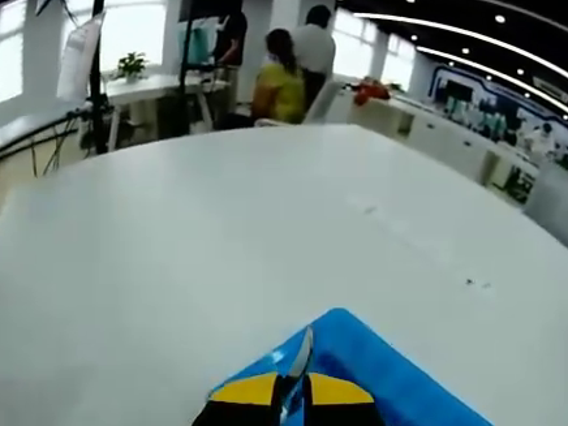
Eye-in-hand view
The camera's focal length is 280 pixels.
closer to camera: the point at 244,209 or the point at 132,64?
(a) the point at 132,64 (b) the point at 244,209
(b)
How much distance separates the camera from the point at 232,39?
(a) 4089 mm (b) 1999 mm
(b)
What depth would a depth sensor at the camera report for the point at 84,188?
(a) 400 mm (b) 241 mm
(a)
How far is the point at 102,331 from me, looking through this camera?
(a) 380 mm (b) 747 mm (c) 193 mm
(c)
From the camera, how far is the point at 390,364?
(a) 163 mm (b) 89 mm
(a)
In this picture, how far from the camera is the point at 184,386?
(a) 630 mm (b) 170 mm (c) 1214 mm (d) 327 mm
(b)
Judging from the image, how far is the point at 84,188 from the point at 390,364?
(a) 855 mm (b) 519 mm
(b)
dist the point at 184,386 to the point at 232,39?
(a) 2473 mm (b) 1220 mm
(a)
